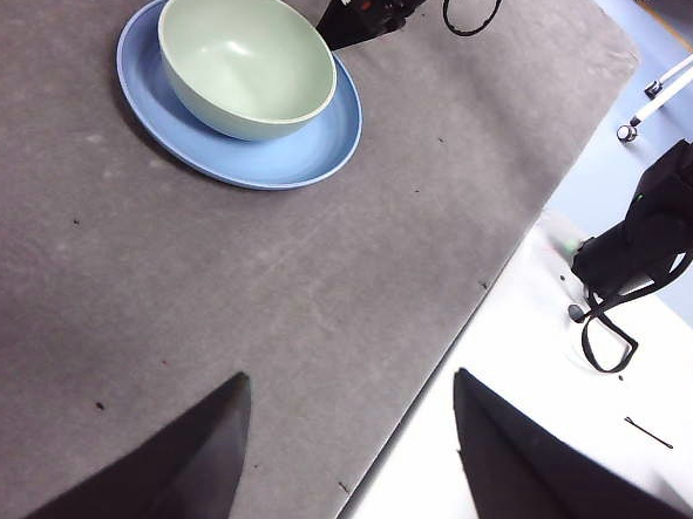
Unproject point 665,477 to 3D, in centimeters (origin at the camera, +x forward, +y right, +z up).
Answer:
(46.5, 27.9, -19.1)

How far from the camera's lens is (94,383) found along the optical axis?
1.035ft

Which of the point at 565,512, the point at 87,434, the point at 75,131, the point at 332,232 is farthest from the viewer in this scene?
the point at 332,232

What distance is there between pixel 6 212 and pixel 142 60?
160 mm

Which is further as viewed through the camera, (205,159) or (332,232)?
(332,232)

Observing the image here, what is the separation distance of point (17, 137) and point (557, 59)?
2.108 ft

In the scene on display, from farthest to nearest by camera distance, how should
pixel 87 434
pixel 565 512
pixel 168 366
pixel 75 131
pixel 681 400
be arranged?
pixel 681 400
pixel 75 131
pixel 168 366
pixel 87 434
pixel 565 512

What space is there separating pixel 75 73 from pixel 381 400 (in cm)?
33.2

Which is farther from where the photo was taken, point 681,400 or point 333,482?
point 681,400

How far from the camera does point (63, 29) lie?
0.414 metres

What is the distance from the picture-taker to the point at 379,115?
20.55 inches

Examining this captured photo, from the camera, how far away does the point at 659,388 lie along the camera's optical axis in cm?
51.1

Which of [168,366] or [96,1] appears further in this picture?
[96,1]

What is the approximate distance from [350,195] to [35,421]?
28.1 centimetres

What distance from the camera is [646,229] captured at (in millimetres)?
432

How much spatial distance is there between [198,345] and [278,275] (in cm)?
7.9

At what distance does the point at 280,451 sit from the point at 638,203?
1.139 ft

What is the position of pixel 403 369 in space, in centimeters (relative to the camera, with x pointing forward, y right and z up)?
(40.6, 4.4, -8.4)

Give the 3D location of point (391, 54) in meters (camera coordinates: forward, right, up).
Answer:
(0.571, 0.048, 0.220)

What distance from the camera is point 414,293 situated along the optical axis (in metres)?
0.443

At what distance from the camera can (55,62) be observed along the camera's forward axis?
0.398m

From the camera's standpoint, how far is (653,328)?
1.792ft

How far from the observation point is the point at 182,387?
0.335 metres
